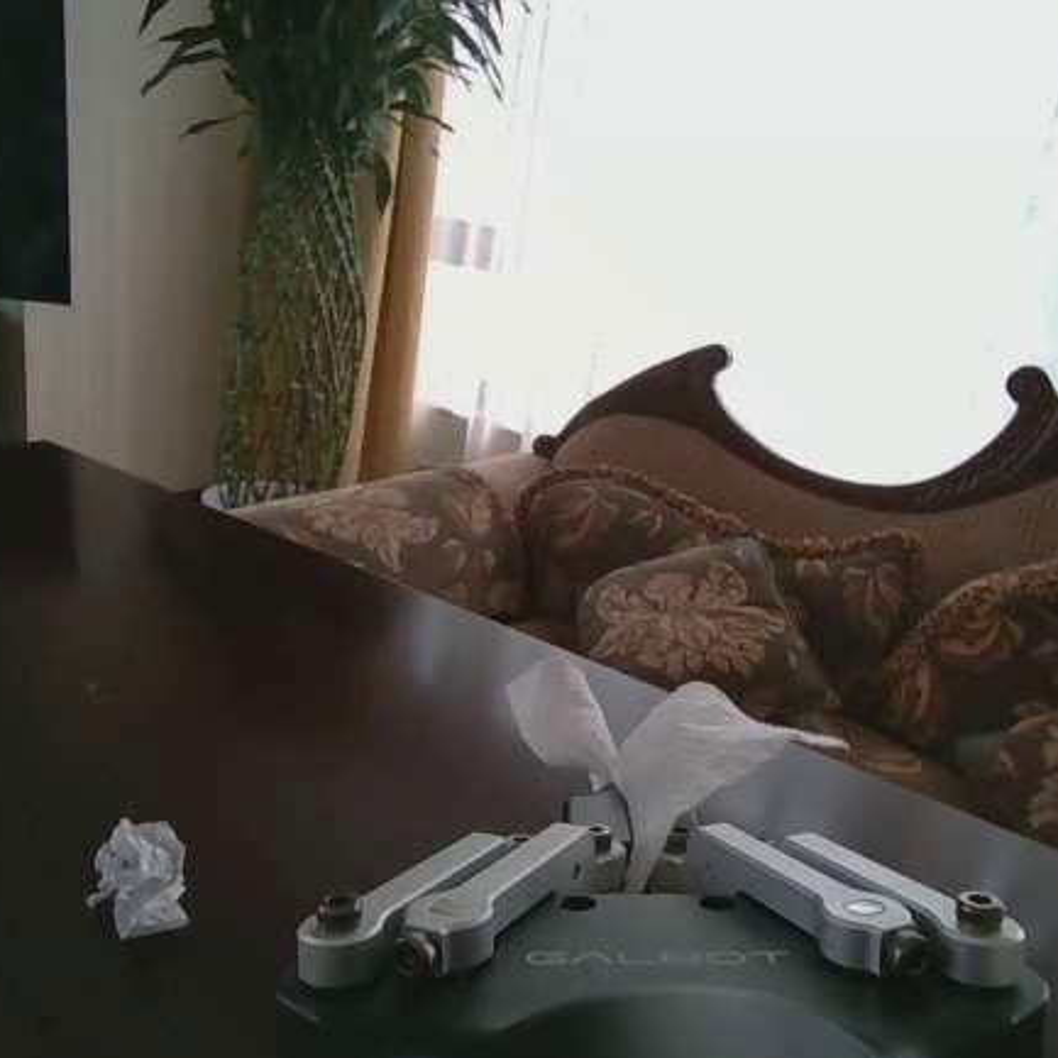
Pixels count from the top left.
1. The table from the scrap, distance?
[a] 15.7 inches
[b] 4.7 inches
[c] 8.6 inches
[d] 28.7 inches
[c] 8.6 inches
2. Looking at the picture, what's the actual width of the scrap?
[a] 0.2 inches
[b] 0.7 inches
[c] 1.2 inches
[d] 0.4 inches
[c] 1.2 inches
